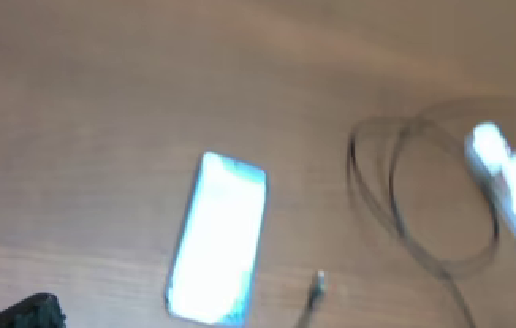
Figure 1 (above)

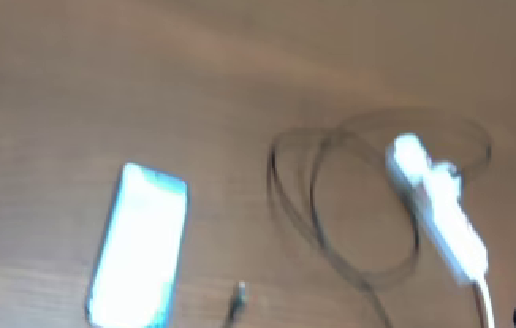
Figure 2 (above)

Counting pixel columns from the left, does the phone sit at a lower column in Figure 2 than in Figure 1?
yes

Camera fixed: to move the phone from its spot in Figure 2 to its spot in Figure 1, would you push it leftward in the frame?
no

